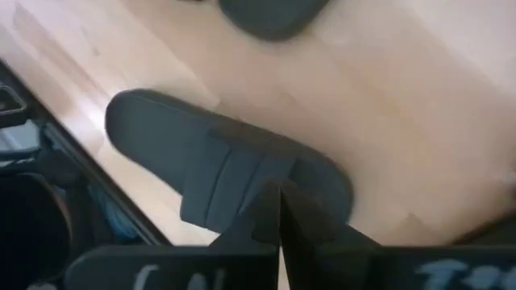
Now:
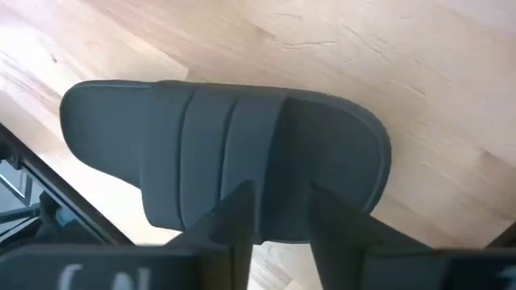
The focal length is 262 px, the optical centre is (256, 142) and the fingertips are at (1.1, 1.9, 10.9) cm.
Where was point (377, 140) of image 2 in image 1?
[344, 190]
